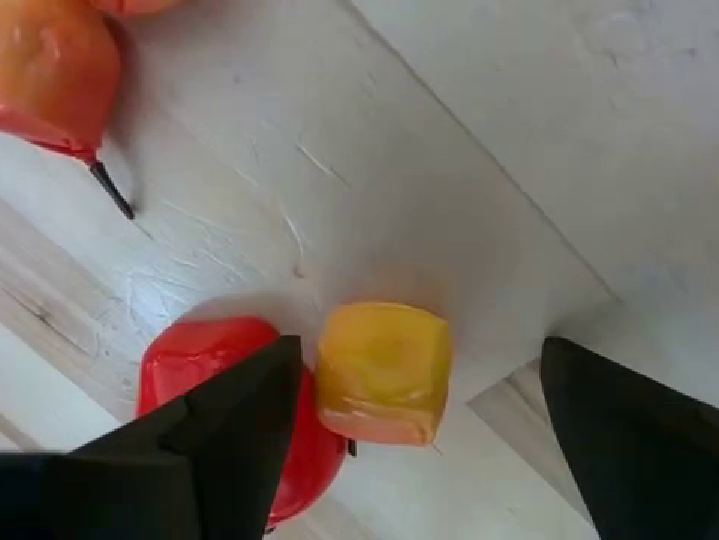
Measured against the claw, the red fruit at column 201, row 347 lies left.
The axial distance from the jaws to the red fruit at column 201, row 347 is 0.6cm.
